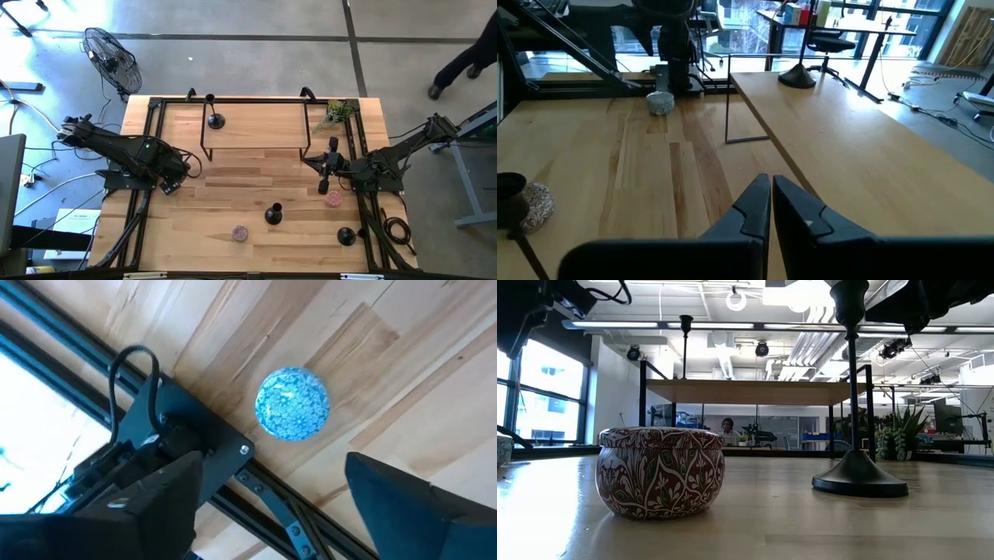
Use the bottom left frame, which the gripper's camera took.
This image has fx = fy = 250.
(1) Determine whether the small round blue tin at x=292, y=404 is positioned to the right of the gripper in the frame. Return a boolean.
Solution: true
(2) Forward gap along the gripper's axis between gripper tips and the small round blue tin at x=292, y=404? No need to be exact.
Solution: roughly 11 cm
